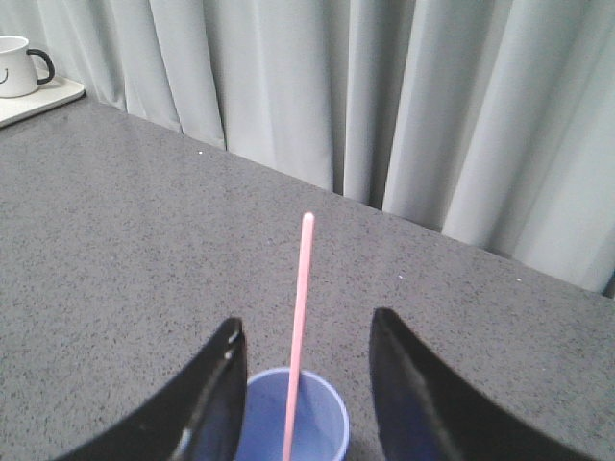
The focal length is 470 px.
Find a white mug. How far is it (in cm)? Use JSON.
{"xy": [17, 72], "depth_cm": 86.1}
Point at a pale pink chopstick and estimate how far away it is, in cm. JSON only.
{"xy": [308, 218], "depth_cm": 29.8}
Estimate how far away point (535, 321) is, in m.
0.490
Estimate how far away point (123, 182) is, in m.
0.677
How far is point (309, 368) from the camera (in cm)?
43.9
